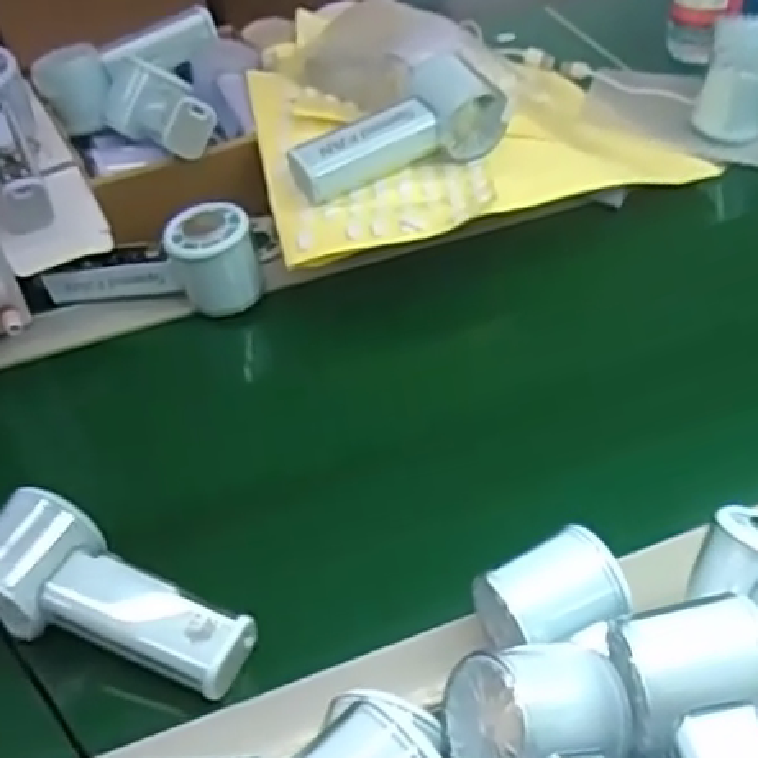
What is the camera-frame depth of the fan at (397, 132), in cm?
68.5
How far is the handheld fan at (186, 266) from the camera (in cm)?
67.3
